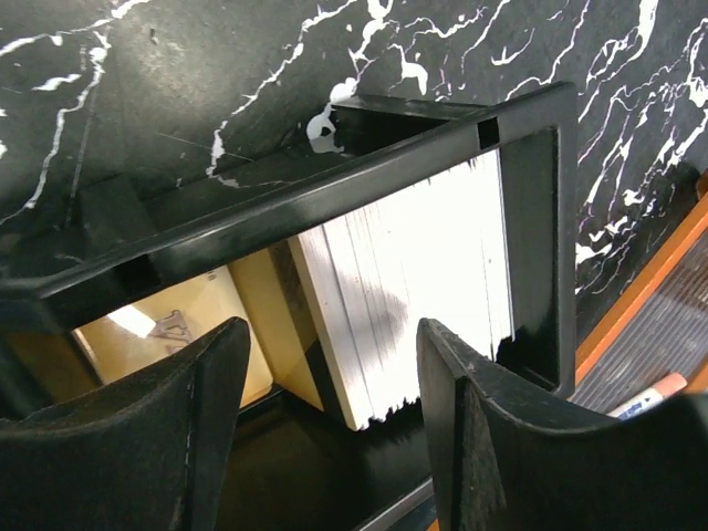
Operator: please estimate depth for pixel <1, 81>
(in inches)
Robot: 5.2 in
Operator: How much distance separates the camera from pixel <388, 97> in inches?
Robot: 7.2 in
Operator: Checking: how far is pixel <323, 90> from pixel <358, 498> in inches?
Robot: 5.7 in
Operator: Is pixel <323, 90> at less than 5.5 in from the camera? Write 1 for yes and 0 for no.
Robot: 0
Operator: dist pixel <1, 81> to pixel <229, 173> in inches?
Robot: 2.7 in
